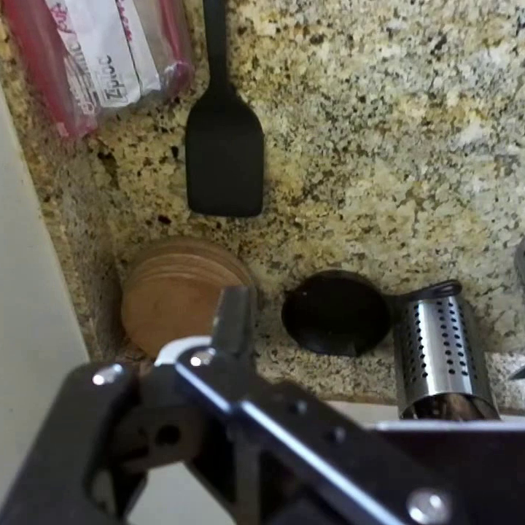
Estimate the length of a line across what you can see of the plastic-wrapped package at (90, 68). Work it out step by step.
True size: about 17.0 cm
Endpoints: (28, 68), (192, 68)
Apparent size = 192 - 28 = 164 px
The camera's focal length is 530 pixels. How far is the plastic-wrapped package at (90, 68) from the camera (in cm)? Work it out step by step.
Distance = focal length * true size / apparent size = 530 * 17.0 / 164 = 54.9 cm
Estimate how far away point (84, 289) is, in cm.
71.3
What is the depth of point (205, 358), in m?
0.115
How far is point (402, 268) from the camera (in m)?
0.749
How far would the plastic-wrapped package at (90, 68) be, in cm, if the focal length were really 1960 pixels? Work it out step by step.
Distance = focal length * true size / apparent size = 1960 * 17.0 / 164 = 203.2 cm
